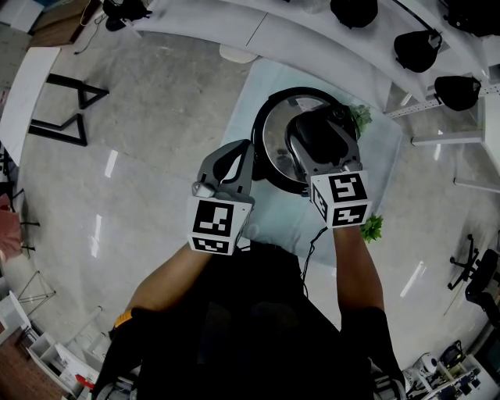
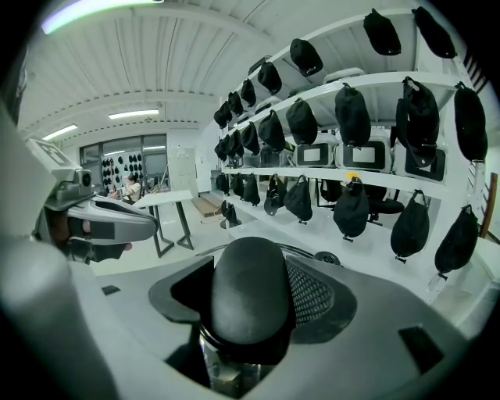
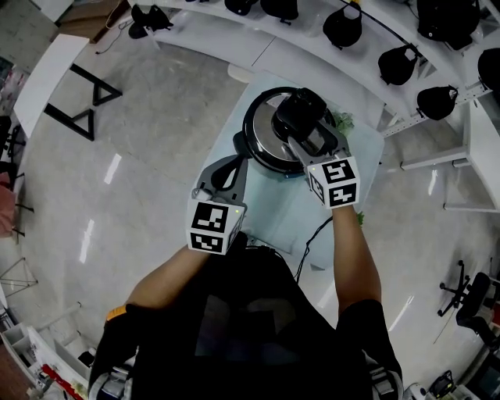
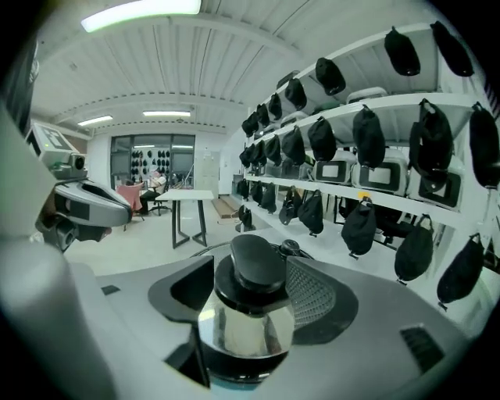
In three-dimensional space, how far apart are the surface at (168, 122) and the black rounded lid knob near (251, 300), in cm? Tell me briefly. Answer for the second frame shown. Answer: My estimate is 491cm.
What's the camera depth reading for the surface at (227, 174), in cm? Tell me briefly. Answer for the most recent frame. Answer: Looks like 443cm.
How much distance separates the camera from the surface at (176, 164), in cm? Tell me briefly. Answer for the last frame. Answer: Somewhere near 396cm.
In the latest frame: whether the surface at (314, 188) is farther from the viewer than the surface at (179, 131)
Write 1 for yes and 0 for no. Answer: 0
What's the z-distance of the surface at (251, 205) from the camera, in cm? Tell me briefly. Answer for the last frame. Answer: Close to 148cm.
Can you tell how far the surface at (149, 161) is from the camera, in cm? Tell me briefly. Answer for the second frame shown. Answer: It's 329cm away.
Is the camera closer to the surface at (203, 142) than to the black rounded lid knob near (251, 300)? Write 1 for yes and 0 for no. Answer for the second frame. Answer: 0
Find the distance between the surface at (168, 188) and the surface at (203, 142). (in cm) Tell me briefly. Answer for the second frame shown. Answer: The distance is about 208cm.
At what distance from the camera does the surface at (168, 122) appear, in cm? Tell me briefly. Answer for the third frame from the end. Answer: Close to 316cm.
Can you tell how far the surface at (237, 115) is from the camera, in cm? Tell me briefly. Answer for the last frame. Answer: Roughly 304cm from the viewpoint.
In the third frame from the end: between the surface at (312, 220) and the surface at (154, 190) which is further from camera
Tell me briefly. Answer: The farther one is the surface at (154, 190).
